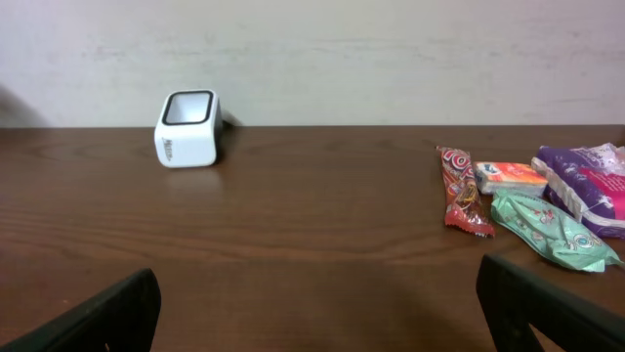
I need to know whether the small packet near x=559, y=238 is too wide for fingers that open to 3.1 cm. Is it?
yes
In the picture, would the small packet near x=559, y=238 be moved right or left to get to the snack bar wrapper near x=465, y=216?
left
